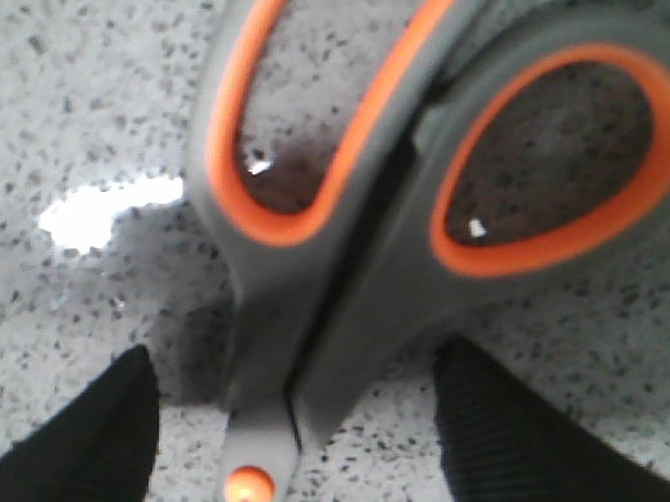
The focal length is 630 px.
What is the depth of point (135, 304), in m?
0.117
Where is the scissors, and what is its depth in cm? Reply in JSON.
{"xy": [342, 278], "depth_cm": 10.8}
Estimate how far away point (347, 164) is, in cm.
9.7
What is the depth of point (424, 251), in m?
0.100
